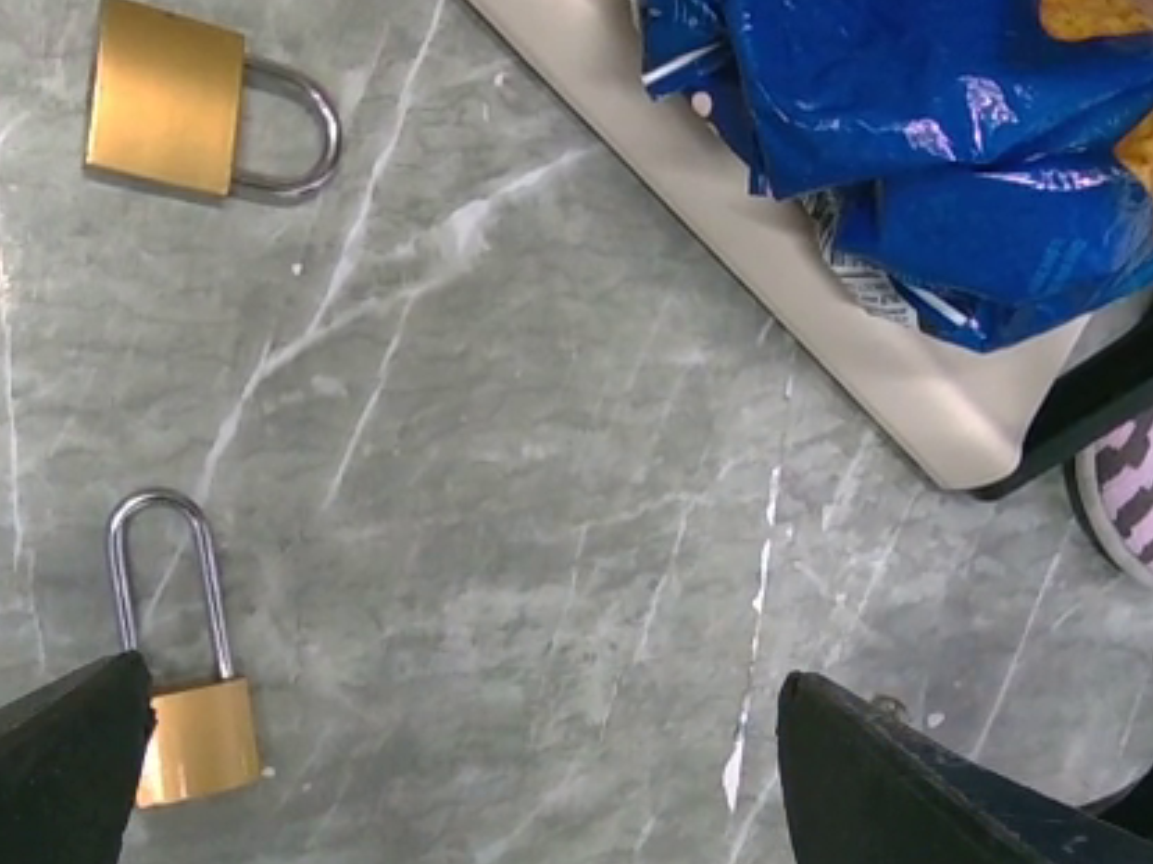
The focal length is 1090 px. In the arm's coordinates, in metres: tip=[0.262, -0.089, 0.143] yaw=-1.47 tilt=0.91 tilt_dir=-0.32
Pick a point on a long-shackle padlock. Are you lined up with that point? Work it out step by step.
Long-shackle padlock: pixel (204, 754)
Spot straight below the gripper: (236, 593)
Error right in the image ~ -0.011 m
Error up in the image ~ -0.036 m
Image right, in the arm's axes = (cos(yaw), sin(yaw)) = (cos(-1.47), sin(-1.47)) = (0.101, -0.995)
Image up, in the arm's axes = (-sin(yaw), cos(yaw)) = (0.995, 0.101)
Move = error right * image right + error up * image up = -0.011 * (0.101, -0.995) + (-0.036) * (0.995, 0.101) = (-0.037, 0.007) m
Goal = tip + move = (0.262, -0.089) + (-0.037, 0.007) = (0.225, -0.082) m
Length of the move = sqrt((-0.037)**2 + 0.007**2) = 0.038 m
Lined up (within 0.02 m)? 0.038 >= 0.02, so no
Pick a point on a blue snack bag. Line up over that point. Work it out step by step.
Blue snack bag: pixel (1023, 93)
Spot straight below the gripper: (236, 593)
Error right in the image ~ 0.125 m
Error up in the image ~ 0.105 m
Image right, in the arm's axes = (cos(yaw), sin(yaw)) = (cos(-1.47), sin(-1.47)) = (0.101, -0.995)
Image up, in the arm's axes = (-sin(yaw), cos(yaw)) = (0.995, 0.101)
Move = error right * image right + error up * image up = 0.125 * (0.101, -0.995) + 0.105 * (0.995, 0.101) = (0.117, -0.114) m
Goal = tip + move = (0.262, -0.089) + (0.117, -0.114) = (0.379, -0.203) m
Length of the move = sqrt(0.117**2 + (-0.114)**2) = 0.163 m
Lined up to begin with (within 0.02 m)? 0.163 >= 0.02, so no
